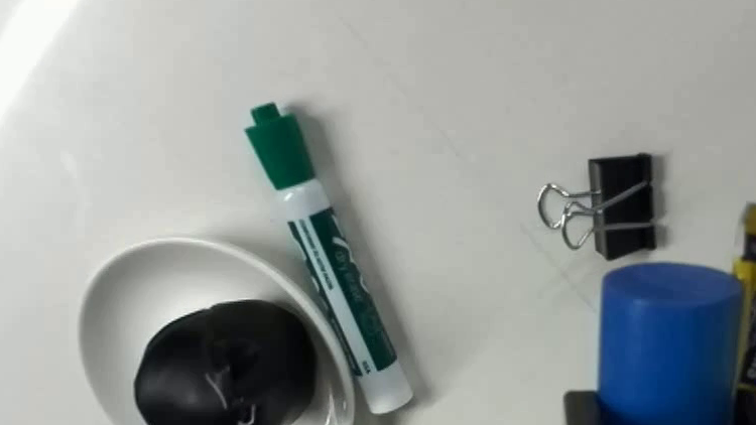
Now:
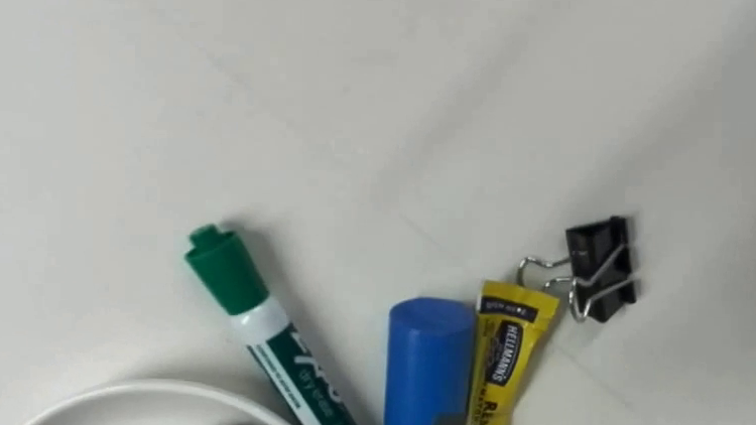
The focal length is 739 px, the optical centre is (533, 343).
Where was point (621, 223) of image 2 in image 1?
[647, 160]
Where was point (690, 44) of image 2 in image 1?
out of view
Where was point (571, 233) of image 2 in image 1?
[592, 163]
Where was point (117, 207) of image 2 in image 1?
[201, 80]
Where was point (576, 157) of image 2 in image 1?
[608, 85]
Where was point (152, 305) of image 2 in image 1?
[221, 174]
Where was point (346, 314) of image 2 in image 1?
[378, 212]
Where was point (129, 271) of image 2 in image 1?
[205, 140]
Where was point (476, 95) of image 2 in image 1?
[514, 8]
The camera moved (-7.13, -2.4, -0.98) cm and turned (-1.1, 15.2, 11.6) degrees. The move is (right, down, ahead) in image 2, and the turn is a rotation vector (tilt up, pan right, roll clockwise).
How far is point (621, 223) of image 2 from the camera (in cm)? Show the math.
Same point in image 1: (647, 160)
Lens distortion: small
With the camera's turn undone = (647, 160) rotated by (1.1, -15.2, -11.6) degrees = (410, 145)
Shift in x = 410 - 621 = -211 px
Pixels from centre = 410 - 533 = -123 px
Depth = (focal length · move right - pixels from centre · move ahead) / shift = (739 · (-7.13) - (-123) · (-0.98)) / (-211) = (-5269.07 - 120.54) / (-211) = -5389.61 / (-211) = 25.5 cm
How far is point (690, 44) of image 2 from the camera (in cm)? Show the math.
Same point in image 1: out of view, so can't triangulate
Depth by eye ≈ 23.4 cm
